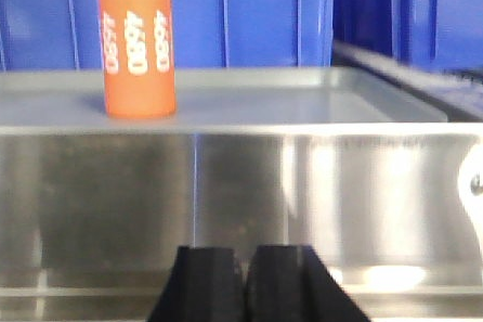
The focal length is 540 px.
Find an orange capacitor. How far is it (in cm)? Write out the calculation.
Position in the image: (134, 10)
Edges: (102, 52), (172, 49)
Size in pixels = sqrt((172 - 102)^2 + (52 - 49)^2) = 70 px
Actual size ≈ 4.4 cm
Depth = focal length * actual size / size in pixels = 540 * 4.4 / 70 = 33.9 cm
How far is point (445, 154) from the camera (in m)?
0.232
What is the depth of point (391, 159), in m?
0.231
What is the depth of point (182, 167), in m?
0.231
